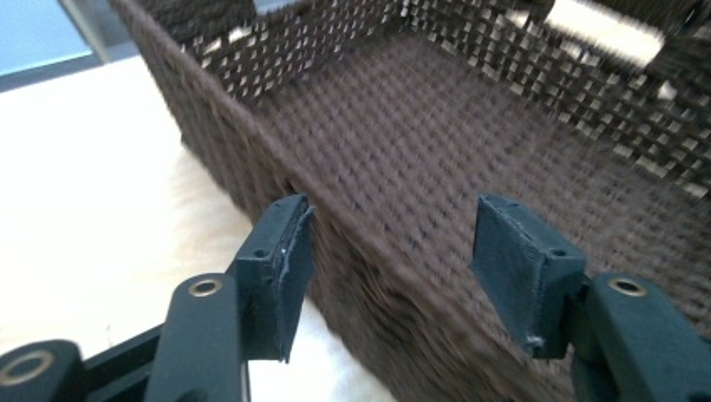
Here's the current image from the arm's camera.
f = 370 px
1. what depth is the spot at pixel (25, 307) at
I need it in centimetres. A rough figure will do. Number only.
22
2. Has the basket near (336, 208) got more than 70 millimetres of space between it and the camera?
Yes.
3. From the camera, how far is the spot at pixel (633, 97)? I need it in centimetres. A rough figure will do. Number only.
27
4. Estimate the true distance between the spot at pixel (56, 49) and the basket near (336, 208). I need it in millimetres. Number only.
1534
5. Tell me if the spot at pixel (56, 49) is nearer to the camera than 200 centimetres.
Yes.
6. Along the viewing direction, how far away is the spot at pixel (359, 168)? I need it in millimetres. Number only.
272
